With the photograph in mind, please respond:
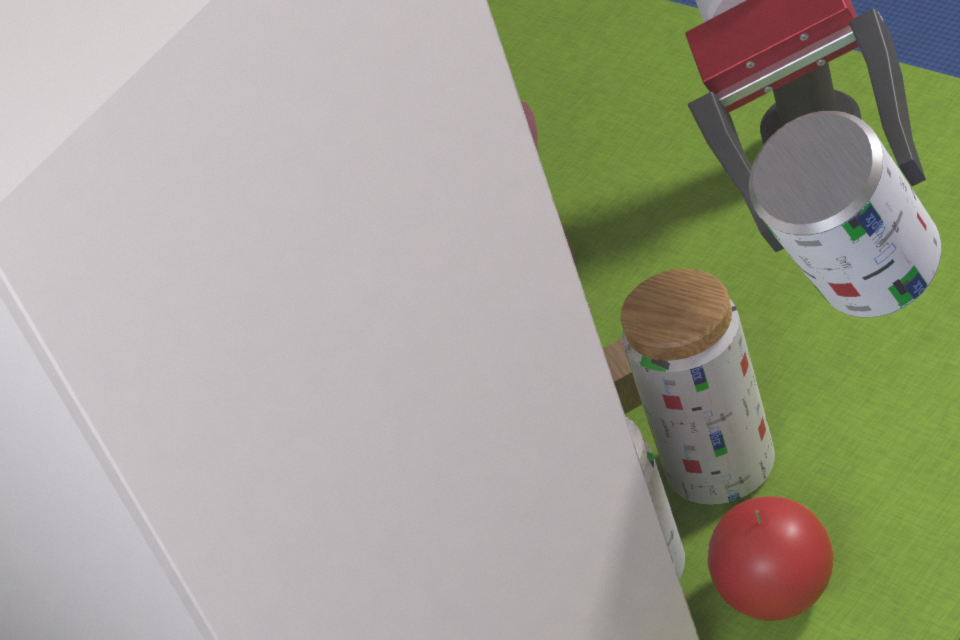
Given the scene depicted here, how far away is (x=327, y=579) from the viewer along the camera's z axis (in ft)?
3.177

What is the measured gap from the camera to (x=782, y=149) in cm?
114.0

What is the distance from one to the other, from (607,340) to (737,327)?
0.734 ft

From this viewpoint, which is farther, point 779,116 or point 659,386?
point 779,116

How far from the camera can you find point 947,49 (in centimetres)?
285.1

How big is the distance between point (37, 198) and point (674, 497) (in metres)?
0.710

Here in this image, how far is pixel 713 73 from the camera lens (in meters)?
1.230

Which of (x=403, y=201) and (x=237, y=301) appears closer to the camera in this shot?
(x=237, y=301)

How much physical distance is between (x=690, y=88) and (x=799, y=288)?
0.832 feet

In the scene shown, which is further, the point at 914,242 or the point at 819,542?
the point at 819,542

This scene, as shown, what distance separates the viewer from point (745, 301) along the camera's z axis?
1.511 metres

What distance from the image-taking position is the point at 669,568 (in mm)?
1218

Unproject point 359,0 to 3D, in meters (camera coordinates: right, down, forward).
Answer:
(-0.049, -0.131, 0.882)

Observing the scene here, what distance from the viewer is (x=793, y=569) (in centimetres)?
126.5

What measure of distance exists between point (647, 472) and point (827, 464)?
160mm

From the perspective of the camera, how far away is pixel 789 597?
127.0 centimetres

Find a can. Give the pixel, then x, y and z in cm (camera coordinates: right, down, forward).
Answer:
[845, 213], at (18.8, -5.5, 110.6)

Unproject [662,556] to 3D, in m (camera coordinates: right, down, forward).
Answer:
(0.103, 0.133, 1.208)
